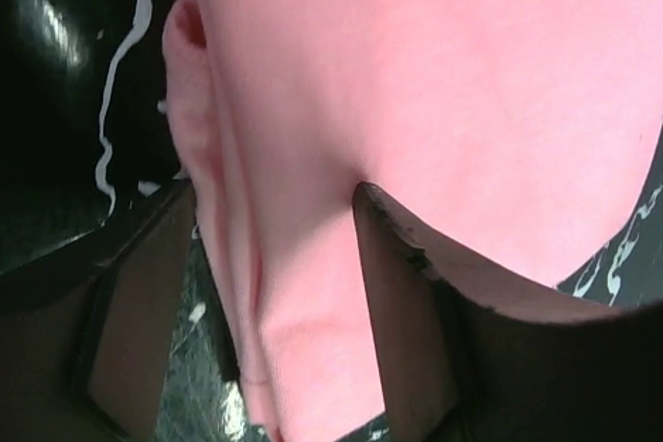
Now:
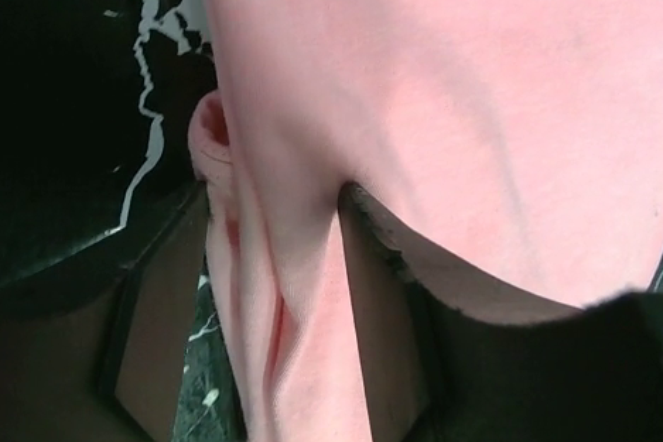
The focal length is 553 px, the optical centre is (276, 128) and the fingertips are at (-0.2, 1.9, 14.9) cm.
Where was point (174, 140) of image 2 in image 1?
[163, 9]
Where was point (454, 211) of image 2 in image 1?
[446, 127]
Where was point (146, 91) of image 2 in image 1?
out of view
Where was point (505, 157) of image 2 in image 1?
[496, 72]
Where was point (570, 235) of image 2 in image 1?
[561, 151]
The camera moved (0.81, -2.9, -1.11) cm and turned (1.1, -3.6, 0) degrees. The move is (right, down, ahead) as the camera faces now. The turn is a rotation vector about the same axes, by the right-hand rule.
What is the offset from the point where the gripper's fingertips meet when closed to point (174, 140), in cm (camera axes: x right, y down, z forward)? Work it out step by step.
In image 1: (163, 9)
Lens distortion: small
With the camera's turn undone = (163, 9) rotated by (-1.1, 3.6, 0) degrees = (199, 21)
Shift in y = 21 - 140 = -119 px
Pixels from centre = 21 - 128 = -107 px
Depth = (focal length * move down - pixels from centre * move ahead) / shift = (553 * (-2.9) - (-107) * (-1.11)) / (-119) = (-1603.7 - 118.77) / (-119) = -1722.47 / (-119) = 14.5 cm
Right of the camera = (x - centre x) * depth / focal length = (174 - 276) * 14.5 / 553 = -2.7 cm
Down from the camera = (y - centre y) * depth / focal length = (140 - 128) * 14.5 / 553 = 0.3 cm
Offset = (right, down, depth) - fingertips = (-2.7, 0.3, 14.5) - (-0.2, 1.9, 14.9) = (-2.5, -1.6, -0.4) cm
Between the fingers? maybe
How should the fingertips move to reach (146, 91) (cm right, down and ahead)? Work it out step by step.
In image 1: out of view, so can't triangulate
Depth: about 13.6 cm
Right of the camera = (x - centre x) * depth / focal length = (146 - 276) * 13.6 / 553 = -3.2 cm
Down from the camera = (y - centre y) * depth / focal length = (91 - 128) * 13.6 / 553 = -0.9 cm
Offset = (right, down, depth) - fingertips = (-3.2, -0.9, 13.6) - (-0.2, 1.9, 14.9) = (-3.0, -2.8, -1.3) cm
Between the fingers? no
